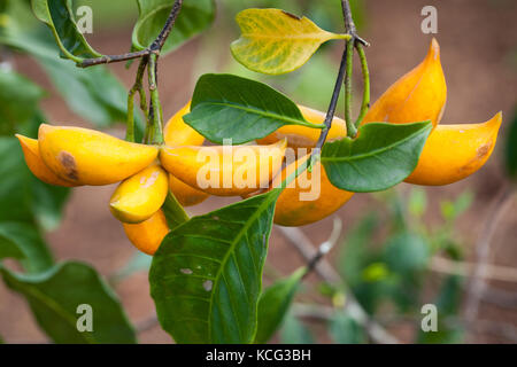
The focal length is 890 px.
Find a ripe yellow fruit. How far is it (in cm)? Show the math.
Location: (224, 166)
Edge pixels: (163, 166), (280, 166)
Apparent size = 280 - 163 = 117 px
Real size ≈ 4.3 cm
Distance = focal length · real size / apparent size = 890 · 4.3 / 117 = 32.7 cm
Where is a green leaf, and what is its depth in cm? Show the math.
Location: (214, 273)
Edge pixels: (178, 342), (275, 189)
Apparent size = √((275 - 178)² + (342 - 189)²) = 181 px
Real size ≈ 7.3 cm
Distance = focal length · real size / apparent size = 890 · 7.3 / 181 = 35.9 cm
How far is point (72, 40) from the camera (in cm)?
36.4
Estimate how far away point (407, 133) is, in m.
0.328
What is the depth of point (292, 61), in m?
0.349
